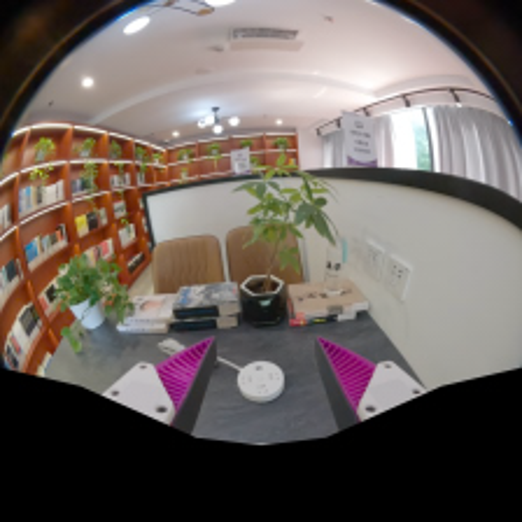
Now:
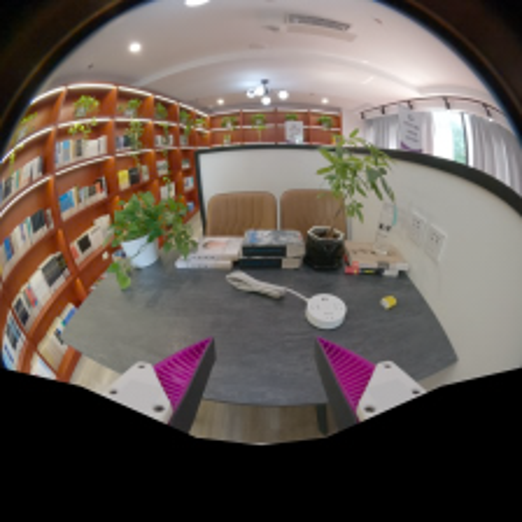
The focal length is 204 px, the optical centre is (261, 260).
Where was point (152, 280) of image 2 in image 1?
[98, 345]
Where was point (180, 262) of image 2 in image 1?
[120, 325]
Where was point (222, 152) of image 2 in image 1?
[170, 192]
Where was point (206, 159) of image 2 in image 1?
[154, 201]
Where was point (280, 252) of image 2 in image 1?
[212, 313]
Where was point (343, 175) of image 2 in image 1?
[276, 213]
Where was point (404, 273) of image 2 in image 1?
[364, 313]
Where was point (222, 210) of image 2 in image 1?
[167, 260]
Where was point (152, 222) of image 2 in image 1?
[89, 287]
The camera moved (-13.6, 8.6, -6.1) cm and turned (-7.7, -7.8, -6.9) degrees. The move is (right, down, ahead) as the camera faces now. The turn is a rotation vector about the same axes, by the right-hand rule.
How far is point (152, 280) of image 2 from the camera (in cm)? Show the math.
Same point in image 1: (98, 345)
Lens distortion: too large to triangulate
Estimated depth ≈ 64.7 cm
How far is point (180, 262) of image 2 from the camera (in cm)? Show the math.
Same point in image 1: (120, 325)
Lens distortion: too large to triangulate
Estimated depth ≈ 70.7 cm
